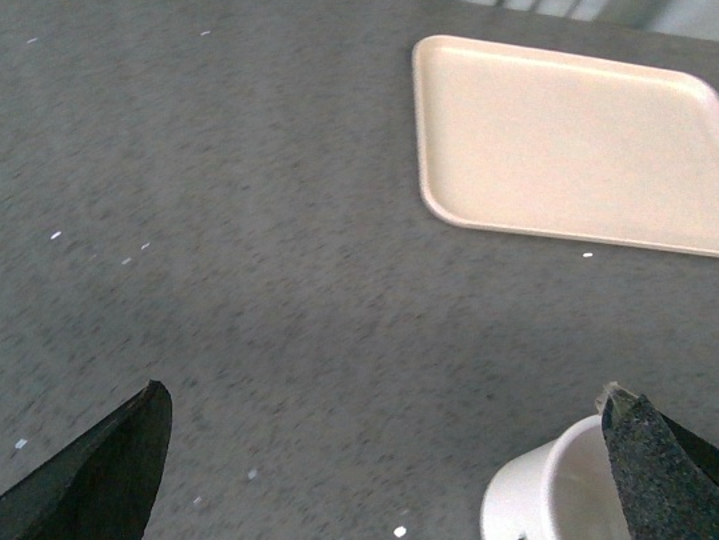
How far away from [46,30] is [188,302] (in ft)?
0.876

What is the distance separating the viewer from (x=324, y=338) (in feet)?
1.063

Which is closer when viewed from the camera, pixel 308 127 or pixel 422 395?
pixel 422 395

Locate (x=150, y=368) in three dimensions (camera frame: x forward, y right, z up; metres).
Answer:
(0.295, -0.119, -0.056)

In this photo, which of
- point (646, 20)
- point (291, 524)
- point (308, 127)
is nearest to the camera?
point (291, 524)

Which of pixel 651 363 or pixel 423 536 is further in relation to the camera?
pixel 651 363

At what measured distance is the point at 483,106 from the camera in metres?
0.451

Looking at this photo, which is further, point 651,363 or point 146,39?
point 146,39

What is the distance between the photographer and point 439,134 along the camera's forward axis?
425mm

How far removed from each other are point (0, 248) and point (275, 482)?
21.9 cm

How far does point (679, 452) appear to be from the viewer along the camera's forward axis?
0.081 meters

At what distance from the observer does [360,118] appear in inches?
16.53

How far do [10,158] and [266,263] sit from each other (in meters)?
0.189

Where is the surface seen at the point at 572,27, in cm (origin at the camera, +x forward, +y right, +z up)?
(52.9, 20.5, 23.4)

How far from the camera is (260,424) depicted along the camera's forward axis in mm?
291

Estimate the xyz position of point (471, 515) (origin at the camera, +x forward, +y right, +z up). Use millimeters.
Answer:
(288, 61, -134)

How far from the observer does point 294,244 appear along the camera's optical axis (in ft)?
1.154

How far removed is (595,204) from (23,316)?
40.2 cm

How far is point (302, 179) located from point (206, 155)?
7.0 cm

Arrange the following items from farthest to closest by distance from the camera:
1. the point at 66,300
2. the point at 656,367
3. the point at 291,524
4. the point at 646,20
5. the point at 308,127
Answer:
the point at 646,20, the point at 308,127, the point at 656,367, the point at 66,300, the point at 291,524

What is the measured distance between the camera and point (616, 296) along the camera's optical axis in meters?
0.379

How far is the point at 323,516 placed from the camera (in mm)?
274

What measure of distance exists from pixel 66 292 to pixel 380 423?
0.202 metres
